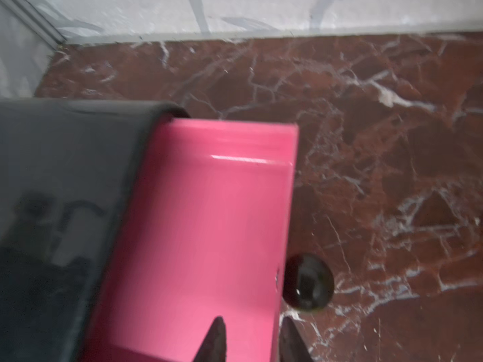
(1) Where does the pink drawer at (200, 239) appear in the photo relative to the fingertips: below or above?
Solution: above
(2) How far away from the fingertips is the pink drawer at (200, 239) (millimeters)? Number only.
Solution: 81
